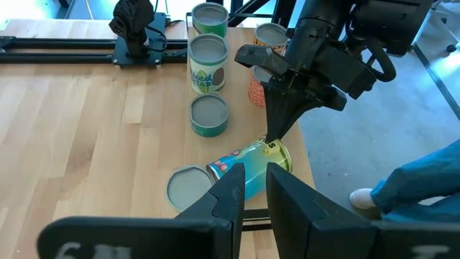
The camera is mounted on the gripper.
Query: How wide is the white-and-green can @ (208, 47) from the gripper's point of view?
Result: 57mm
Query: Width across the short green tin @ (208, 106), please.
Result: 61mm
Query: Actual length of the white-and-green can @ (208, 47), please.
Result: 95mm
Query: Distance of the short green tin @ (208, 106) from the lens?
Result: 380mm
